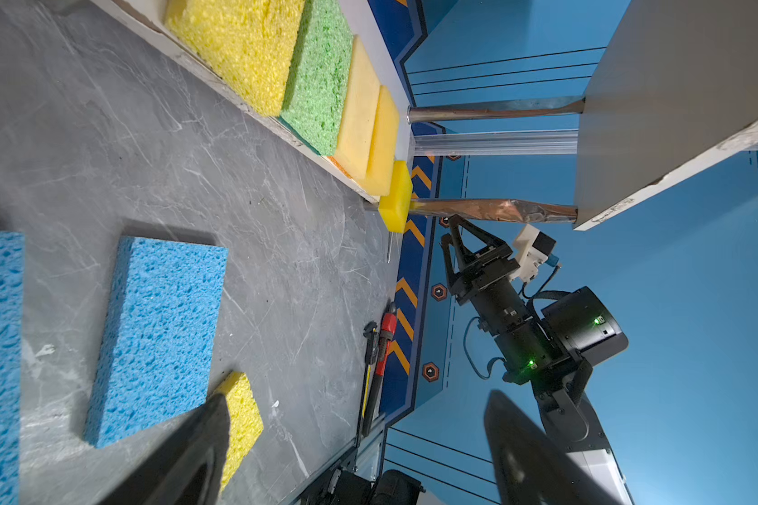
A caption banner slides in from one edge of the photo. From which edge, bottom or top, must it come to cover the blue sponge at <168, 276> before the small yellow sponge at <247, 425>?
top
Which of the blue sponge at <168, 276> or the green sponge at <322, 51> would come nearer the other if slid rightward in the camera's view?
the blue sponge
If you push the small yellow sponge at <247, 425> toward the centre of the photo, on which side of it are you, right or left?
left
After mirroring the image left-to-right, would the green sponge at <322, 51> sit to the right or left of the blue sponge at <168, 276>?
left
